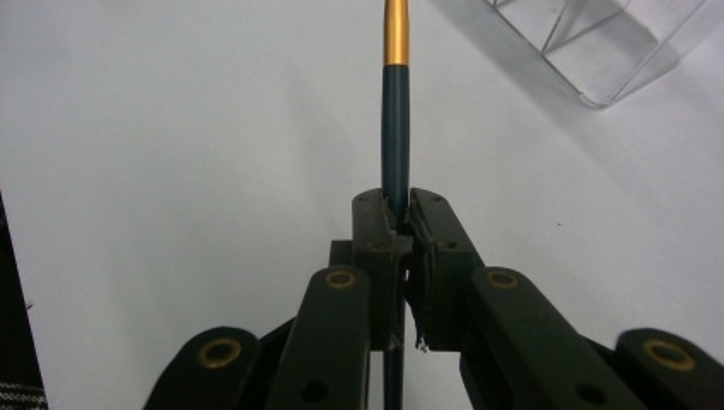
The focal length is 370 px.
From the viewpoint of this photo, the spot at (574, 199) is 0.174 m away.
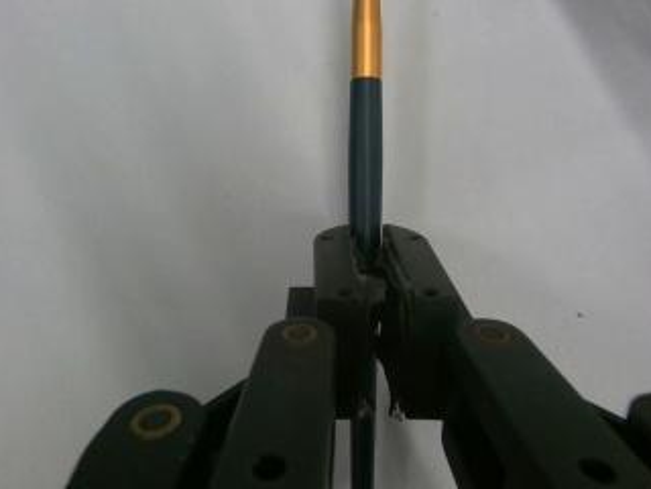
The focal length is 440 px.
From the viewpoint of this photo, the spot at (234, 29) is 0.129 m away.
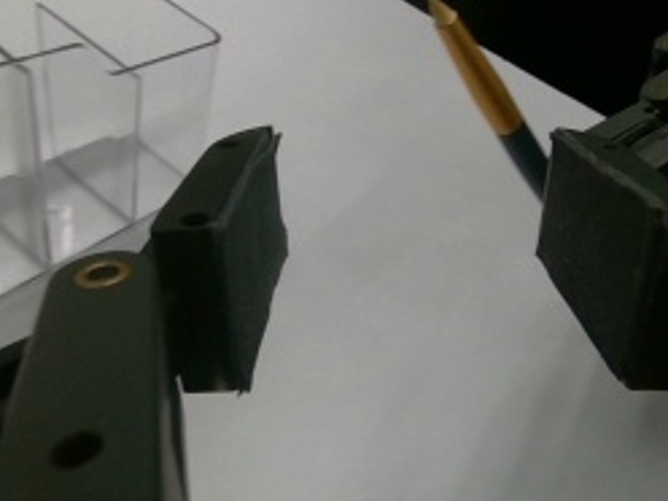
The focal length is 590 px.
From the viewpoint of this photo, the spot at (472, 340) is 0.281 m away.
